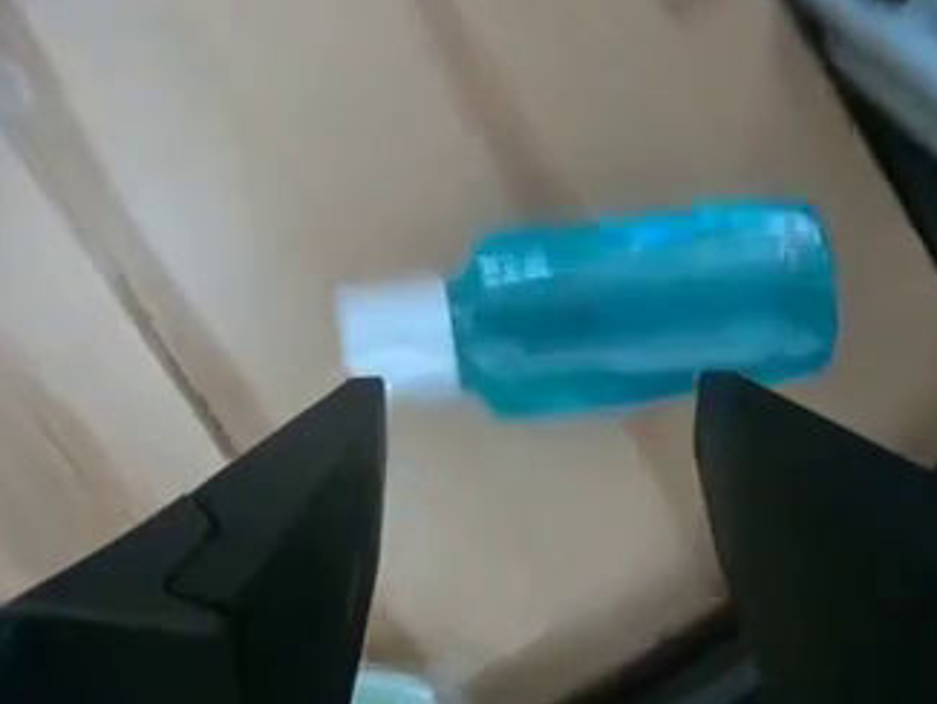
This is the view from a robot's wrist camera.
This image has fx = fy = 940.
State the lateral offset of the white cap with respect to the gripper tips.
(1) right by 0.024 meters (2) left by 0.024 meters
2
remaining end effector advance to the small blue bottle?
(1) 0.055 meters (2) 0.088 meters (3) 0.141 meters (4) 0.035 meters
1
To center the gripper on the small blue bottle, go left or right?
(1) right (2) left
1
How much further along its pointing direction must the tool tip go to reach the level of the white cap?
(1) 0.064 meters (2) 0.038 meters (3) 0.023 meters
1
